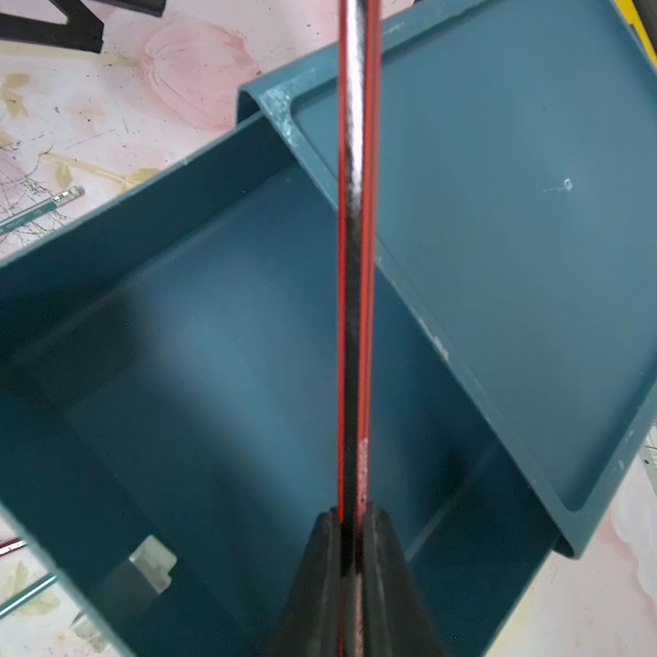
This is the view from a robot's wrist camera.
Operator: Operator question: is the open top drawer seen at (223, 369) on the right of the gripper? Yes or no?
Robot: no
Operator: Is the gripper going to be short of the open top drawer seen at (223, 369) even after moving 0.04m in the direction it points? Yes or no?
Robot: yes
